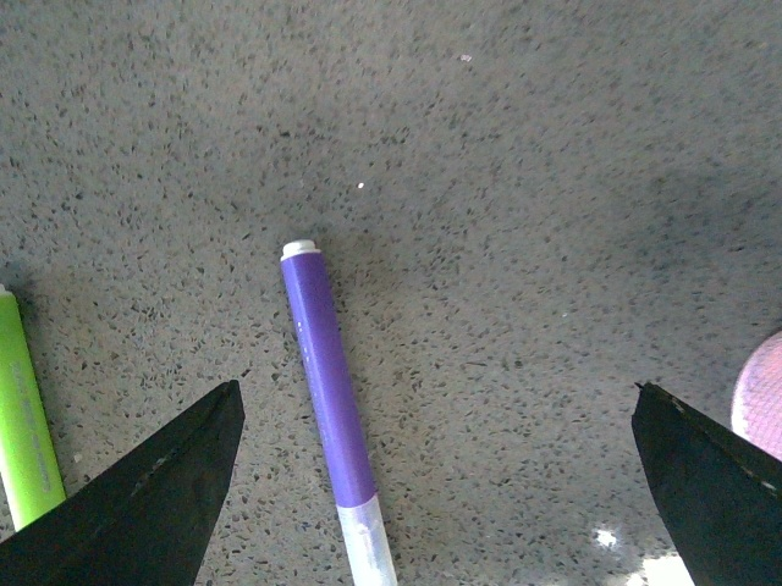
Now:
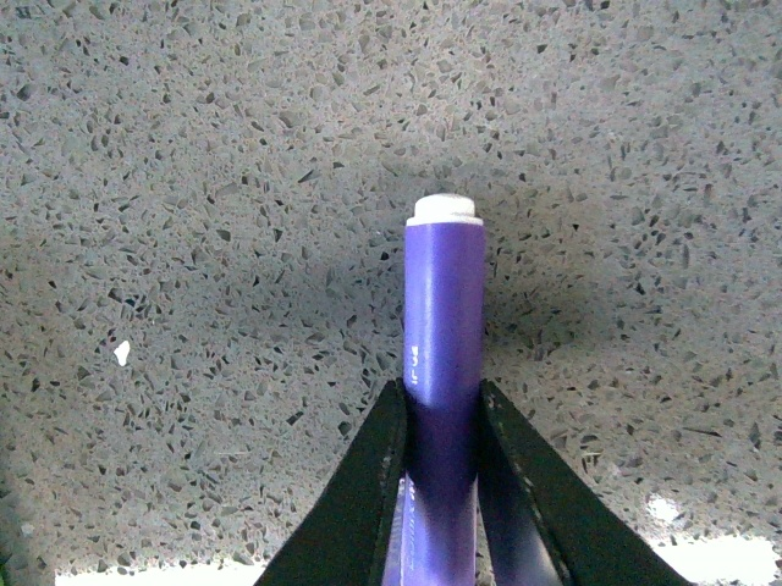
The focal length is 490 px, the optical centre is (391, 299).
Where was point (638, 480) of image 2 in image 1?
[444, 394]
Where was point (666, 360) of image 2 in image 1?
[452, 325]
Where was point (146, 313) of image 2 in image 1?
[154, 317]
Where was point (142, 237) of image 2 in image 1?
[151, 273]
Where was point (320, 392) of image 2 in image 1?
[260, 356]
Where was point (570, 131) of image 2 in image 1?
[389, 205]
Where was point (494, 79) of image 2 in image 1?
[347, 180]
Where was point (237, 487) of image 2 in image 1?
hidden
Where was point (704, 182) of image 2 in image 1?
[462, 229]
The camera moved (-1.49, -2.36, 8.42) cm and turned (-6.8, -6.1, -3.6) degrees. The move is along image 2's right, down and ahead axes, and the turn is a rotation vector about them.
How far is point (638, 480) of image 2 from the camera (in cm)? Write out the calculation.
Match in image 1: (444, 394)
Lens distortion: small
Without the rotation = (444, 394) rotated by (6.8, 6.1, 3.6) degrees = (492, 341)
Disparity in x = 492 - 638 = -146 px
Pixels from centre = 492 - 391 = 101 px
Depth = (focal length * move right - pixels from centre * move ahead) / disparity = (490 * (-1.49) - 101 * 8.42) / (-146) = (-730.1 - 850.42) / (-146) = -1580.52 / (-146) = 10.8 cm
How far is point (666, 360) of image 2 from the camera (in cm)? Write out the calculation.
Match in image 1: (452, 325)
Lens distortion: small
Without the rotation = (452, 325) rotated by (6.8, 6.1, 3.6) degrees = (506, 272)
Disparity in x = 506 - 666 = -160 px
Pixels from centre = 506 - 391 = 115 px
Depth = (focal length * move right - pixels from centre * move ahead) / disparity = (490 * (-1.49) - 115 * 8.42) / (-160) = (-730.1 - 968.3) / (-160) = -1698.4 / (-160) = 10.6 cm
